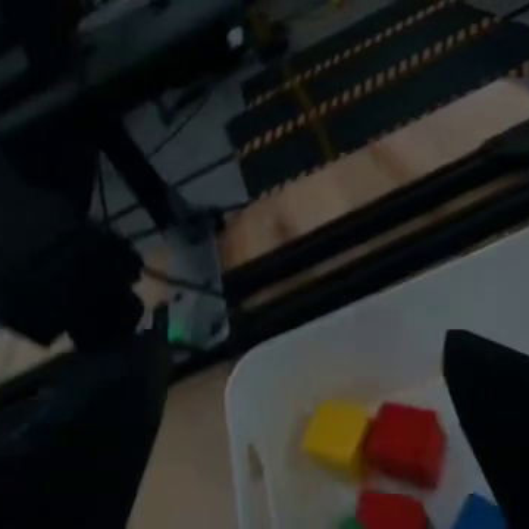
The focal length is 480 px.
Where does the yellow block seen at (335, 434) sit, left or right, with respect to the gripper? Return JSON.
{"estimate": "right"}
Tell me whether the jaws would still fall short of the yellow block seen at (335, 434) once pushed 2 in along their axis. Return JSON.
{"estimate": true}
